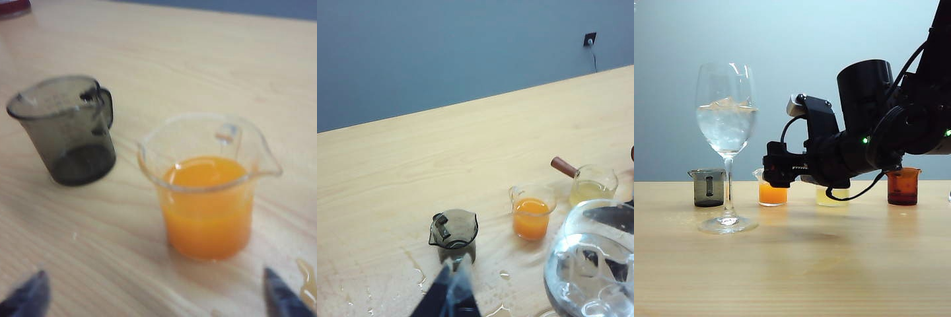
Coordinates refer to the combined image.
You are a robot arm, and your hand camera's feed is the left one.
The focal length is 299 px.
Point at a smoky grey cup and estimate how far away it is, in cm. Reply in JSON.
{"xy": [69, 129], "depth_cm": 18.6}
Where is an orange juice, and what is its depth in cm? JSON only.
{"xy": [206, 204], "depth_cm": 13.5}
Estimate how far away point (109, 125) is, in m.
0.244
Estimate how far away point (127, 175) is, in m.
0.223
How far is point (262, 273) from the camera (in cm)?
15.5
